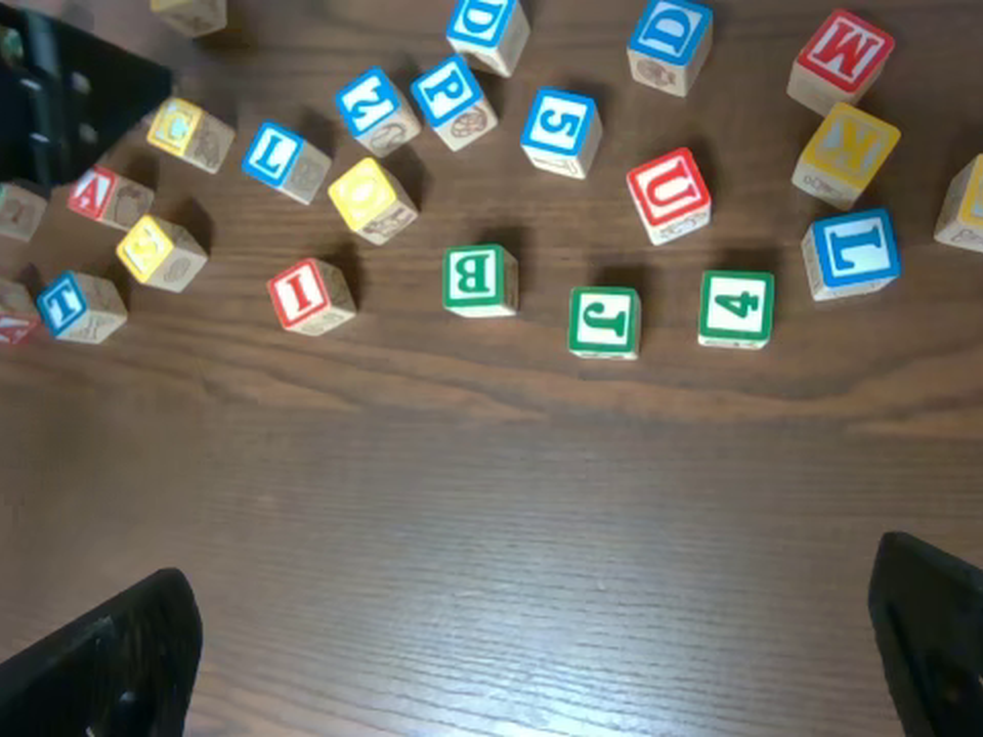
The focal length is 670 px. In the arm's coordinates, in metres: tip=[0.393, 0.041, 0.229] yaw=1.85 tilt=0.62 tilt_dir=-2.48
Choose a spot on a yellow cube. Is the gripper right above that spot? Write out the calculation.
Yellow cube: at (855, 140)
Spot straight below the gripper: (641, 505)
Offset right in the picture ≈ 0.096 m
Offset up in the picture ≈ 0.158 m
Picture right, in the arm's axes = (cos(yaw), sin(yaw)) = (cos(1.85), sin(1.85)) = (-0.276, 0.961)
Picture up, in the arm's axes = (-sin(yaw), cos(yaw)) = (-0.961, -0.276)
Move = offset right * picture right + offset up * picture up = 0.096 * (-0.276, 0.961) + 0.158 * (-0.961, -0.276) = (-0.178, 0.049) m
New position = tip + move = (0.393, 0.041) + (-0.178, 0.049) = (0.215, 0.090) m
Length of the move = sqrt((-0.178)^2 + 0.049^2) = 0.185 m
Lined up (within 0.02 m)? 0.185 >= 0.02, so no
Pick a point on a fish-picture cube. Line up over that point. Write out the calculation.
Fish-picture cube: at (850, 246)
Spot straight below the gripper: (641, 505)
Offset right in the picture ≈ 0.092 m
Offset up in the picture ≈ 0.112 m
Picture right, in the arm's axes = (cos(yaw), sin(yaw)) = (cos(1.85), sin(1.85)) = (-0.276, 0.961)
Picture up, in the arm's axes = (-sin(yaw), cos(yaw)) = (-0.961, -0.276)
Move = offset right * picture right + offset up * picture up = 0.092 * (-0.276, 0.961) + 0.112 * (-0.961, -0.276) = (-0.133, 0.057) m
New position = tip + move = (0.393, 0.041) + (-0.133, 0.057) = (0.260, 0.098) m
Length of the move = sqrt((-0.133)^2 + 0.057^2) = 0.145 m
Lined up before the move (within 0.02 m)? 0.145 >= 0.02, so no
